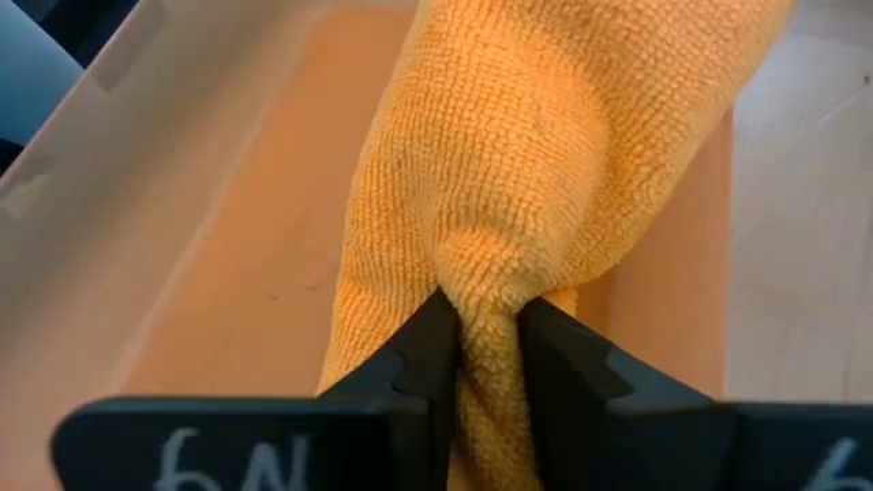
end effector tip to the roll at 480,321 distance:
1.8 centimeters
